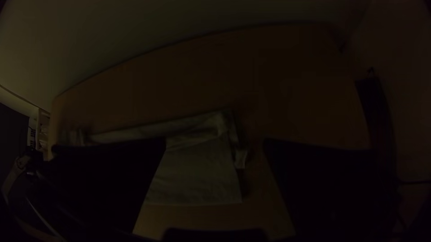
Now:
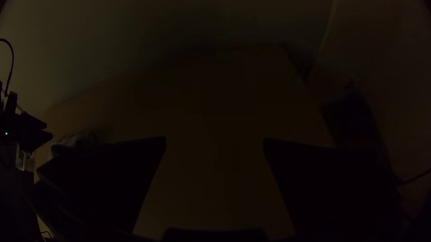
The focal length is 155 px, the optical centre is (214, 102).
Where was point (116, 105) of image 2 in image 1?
[138, 89]
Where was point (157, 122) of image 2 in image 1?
[196, 114]
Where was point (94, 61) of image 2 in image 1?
[104, 38]
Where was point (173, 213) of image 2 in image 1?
[221, 216]
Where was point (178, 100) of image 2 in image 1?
[220, 85]
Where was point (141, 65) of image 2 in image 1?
[165, 37]
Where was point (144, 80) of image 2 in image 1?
[171, 57]
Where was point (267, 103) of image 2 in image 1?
[320, 97]
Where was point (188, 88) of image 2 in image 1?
[232, 71]
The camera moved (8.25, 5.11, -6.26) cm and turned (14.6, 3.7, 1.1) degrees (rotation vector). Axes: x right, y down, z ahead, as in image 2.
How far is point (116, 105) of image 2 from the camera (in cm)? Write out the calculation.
In image 1: (138, 89)
Lens distortion: too large to triangulate
Depth by eye ≈ 39.7 cm
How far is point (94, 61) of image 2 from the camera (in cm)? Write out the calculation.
In image 1: (104, 38)
Lens distortion: too large to triangulate
Depth by eye ≈ 39.2 cm
